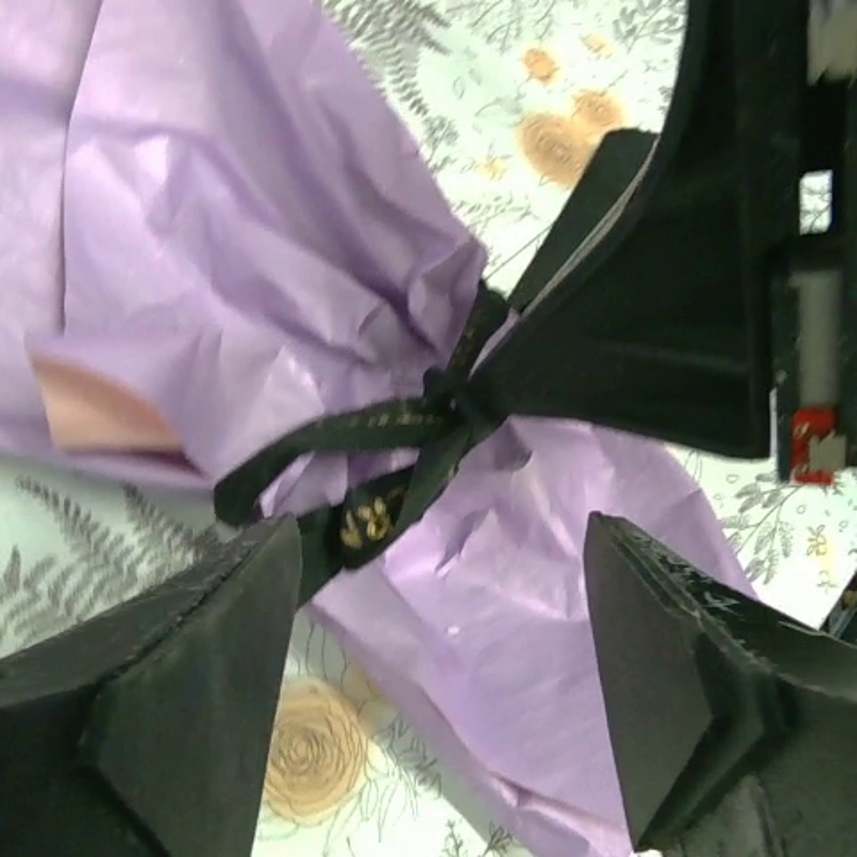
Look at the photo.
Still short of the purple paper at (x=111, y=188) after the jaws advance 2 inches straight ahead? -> yes
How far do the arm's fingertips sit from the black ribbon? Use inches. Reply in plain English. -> Around 2.7 inches to the black ribbon.
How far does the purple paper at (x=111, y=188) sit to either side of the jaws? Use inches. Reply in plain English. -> My estimate is 4.1 inches to the left.
